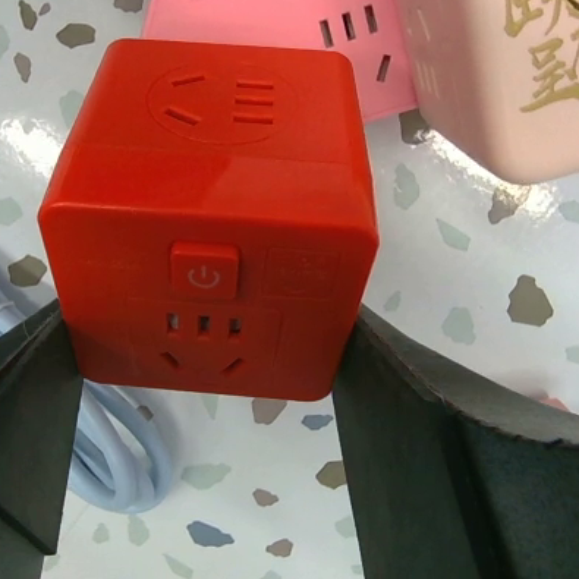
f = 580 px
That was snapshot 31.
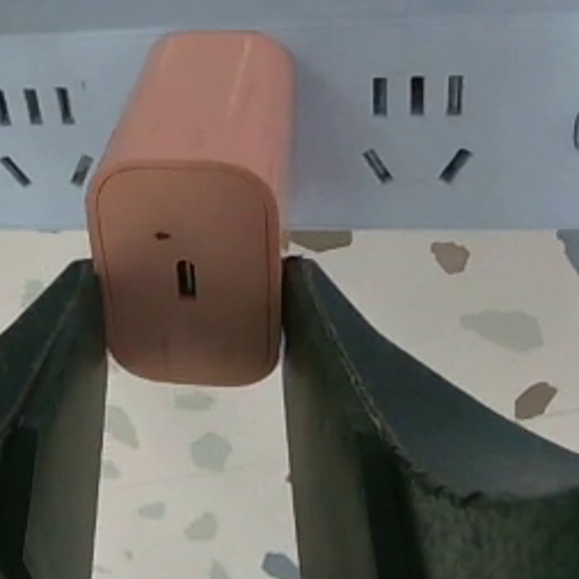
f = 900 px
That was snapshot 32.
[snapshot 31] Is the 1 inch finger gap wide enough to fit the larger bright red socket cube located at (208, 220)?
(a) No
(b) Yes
a

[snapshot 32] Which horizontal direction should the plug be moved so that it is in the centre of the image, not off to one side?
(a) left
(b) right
b

